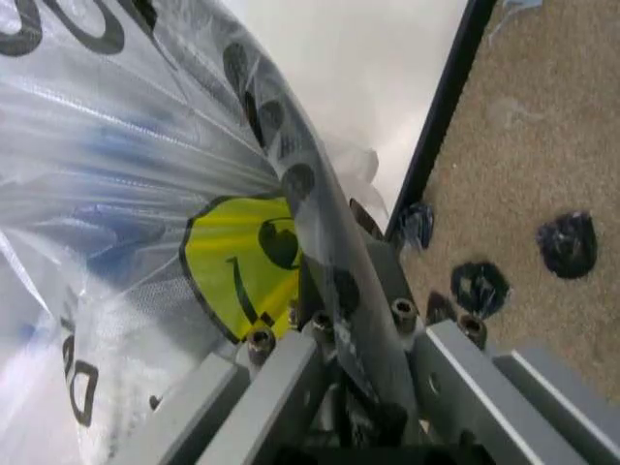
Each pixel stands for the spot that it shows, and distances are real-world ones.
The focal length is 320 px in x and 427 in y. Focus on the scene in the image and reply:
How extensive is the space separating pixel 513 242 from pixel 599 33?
204mm

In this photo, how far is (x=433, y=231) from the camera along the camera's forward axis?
0.54 m

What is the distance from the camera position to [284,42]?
1.186 ft

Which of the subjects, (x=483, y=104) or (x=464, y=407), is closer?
(x=464, y=407)

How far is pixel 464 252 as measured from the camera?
490 millimetres

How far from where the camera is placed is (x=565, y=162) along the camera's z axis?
38.6 centimetres

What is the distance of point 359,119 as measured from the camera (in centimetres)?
45.0

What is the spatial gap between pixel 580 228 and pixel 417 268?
236 millimetres

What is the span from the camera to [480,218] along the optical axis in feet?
1.55

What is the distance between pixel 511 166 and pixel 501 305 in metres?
0.15

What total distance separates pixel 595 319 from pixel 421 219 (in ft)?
0.80

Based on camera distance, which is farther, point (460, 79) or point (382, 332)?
point (460, 79)

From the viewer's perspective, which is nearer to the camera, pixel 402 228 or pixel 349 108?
pixel 349 108

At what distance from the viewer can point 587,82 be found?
0.37 meters

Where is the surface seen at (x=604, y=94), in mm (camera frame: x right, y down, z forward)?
(343, -121, 358)

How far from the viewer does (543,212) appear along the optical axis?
1.319ft

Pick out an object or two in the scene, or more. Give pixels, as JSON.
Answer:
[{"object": "bag", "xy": [146, 174]}]

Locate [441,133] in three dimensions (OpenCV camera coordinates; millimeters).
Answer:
(222, -126, 517)
